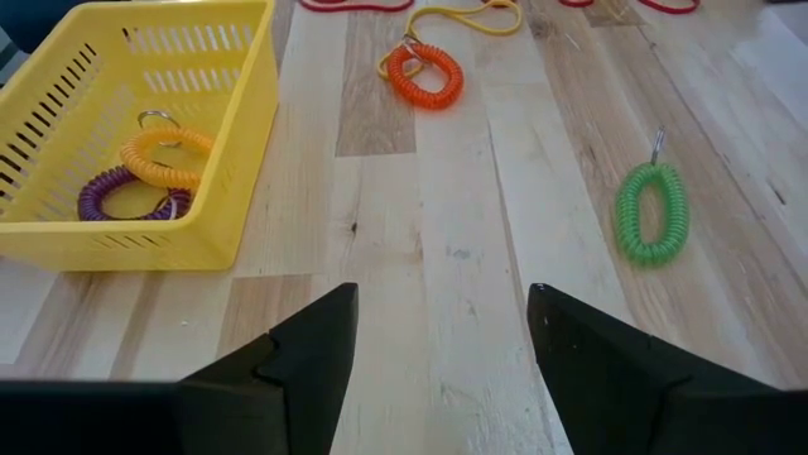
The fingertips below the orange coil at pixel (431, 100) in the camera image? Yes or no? Yes
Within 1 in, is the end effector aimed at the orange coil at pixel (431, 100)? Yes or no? No
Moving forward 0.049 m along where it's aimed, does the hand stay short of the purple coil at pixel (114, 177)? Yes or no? Yes
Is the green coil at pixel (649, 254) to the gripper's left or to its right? Right
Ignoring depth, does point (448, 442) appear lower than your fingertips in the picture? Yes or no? Yes
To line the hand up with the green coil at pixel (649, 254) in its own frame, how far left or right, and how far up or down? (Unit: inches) 4.0 in to the right, then 0.8 in down
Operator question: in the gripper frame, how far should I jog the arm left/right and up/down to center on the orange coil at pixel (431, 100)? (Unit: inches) 0.2 in to the right, then 1.6 in up
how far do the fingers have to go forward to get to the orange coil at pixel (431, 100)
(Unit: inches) 6.4 in
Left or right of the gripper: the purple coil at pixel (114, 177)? Left
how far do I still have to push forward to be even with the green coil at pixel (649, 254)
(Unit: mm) 75 mm
